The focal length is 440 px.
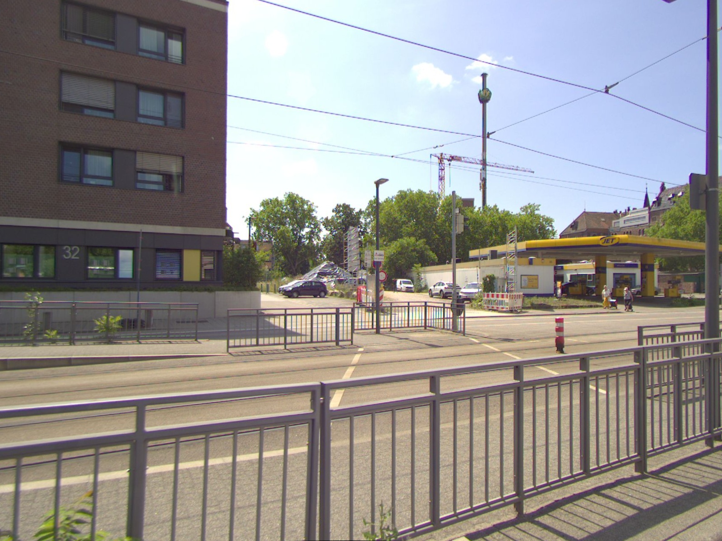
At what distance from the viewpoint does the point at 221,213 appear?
21.3m

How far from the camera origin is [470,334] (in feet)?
42.3

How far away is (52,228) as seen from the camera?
18101 mm

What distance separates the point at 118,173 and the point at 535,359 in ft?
60.8

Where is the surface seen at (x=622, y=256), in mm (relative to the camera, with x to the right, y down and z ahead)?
(38043, -1975, 65706)

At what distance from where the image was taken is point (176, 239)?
20.4 metres

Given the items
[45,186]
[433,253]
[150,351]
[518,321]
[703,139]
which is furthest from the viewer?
[433,253]

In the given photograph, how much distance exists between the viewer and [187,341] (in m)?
10.7

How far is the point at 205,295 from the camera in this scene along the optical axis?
65.2 feet

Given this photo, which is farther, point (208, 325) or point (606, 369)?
point (208, 325)

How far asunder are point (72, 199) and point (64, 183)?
2.22 ft

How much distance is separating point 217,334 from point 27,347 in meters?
4.45

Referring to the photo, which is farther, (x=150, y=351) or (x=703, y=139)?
(x=150, y=351)

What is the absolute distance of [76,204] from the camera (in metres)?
18.5

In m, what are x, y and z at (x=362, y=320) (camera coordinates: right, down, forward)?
(0.05, 1.90, 17.56)

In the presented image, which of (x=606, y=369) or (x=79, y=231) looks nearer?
(x=606, y=369)

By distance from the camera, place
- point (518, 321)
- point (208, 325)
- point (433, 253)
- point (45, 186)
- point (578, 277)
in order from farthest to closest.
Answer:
point (433, 253) > point (578, 277) > point (45, 186) > point (518, 321) > point (208, 325)

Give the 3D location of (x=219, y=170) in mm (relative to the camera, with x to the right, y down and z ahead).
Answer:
(-6830, -4642, 21249)

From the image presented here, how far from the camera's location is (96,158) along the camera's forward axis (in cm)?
1936

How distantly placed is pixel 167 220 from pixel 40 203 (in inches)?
190

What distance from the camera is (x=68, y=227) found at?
18.4m

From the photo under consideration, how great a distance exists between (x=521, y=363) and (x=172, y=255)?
17.0 meters

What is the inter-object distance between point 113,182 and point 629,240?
129 feet
